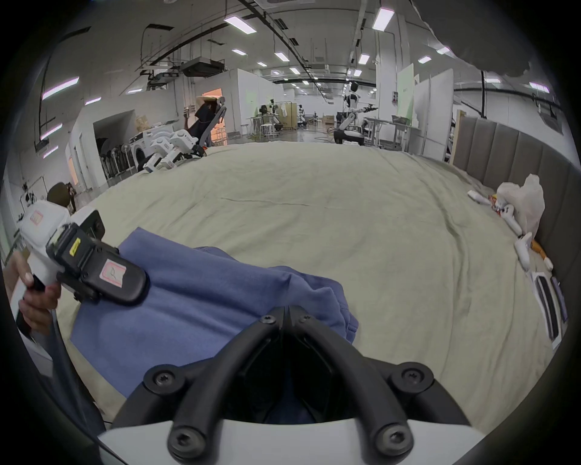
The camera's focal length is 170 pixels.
I want to know how far the spot at pixel 402,265 is from the spot at pixel 310,226.
(A) 0.131 meters
(B) 0.250 meters
=> (A)
Is the gap between the camera and the spot at pixel 204,181 smaller than 0.3 meters?
(A) Yes
(B) No
=> (B)
What is the distance between the camera and the spot at pixel 394,305?
(A) 0.277 meters
(B) 0.135 meters
=> (B)
Estimate how far from the lens the spot at pixel 205,119 is.
(A) 0.711 meters
(B) 1.350 meters
=> (B)
How far away from the viewer does the spot at pixel 310,226 sit?
(A) 0.235 meters
(B) 0.111 meters
=> (A)
How far is the spot at pixel 353,136 from me, looking through this camera?
(A) 6.319 meters
(B) 3.182 meters
=> (B)
Could you tell me how far apart the spot at pixel 205,119 and the spot at pixel 204,181 really are?
(A) 2.398 meters
(B) 0.964 meters
(C) 1.520 meters
(D) 0.611 meters
=> (C)
Which object lies further away from the lens, the spot at pixel 402,265 or the spot at pixel 176,111?
(A) the spot at pixel 402,265
(B) the spot at pixel 176,111
=> (B)
